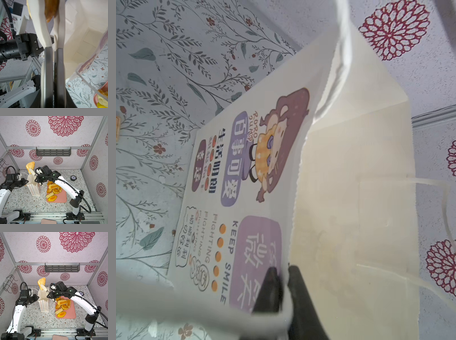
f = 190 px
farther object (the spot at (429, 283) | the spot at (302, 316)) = the spot at (429, 283)
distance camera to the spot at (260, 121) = 14.8 centimetres
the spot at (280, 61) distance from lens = 46.4 centimetres
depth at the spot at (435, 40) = 49.7 centimetres
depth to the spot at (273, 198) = 11.1 centimetres
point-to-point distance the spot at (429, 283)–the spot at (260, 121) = 91.1 centimetres
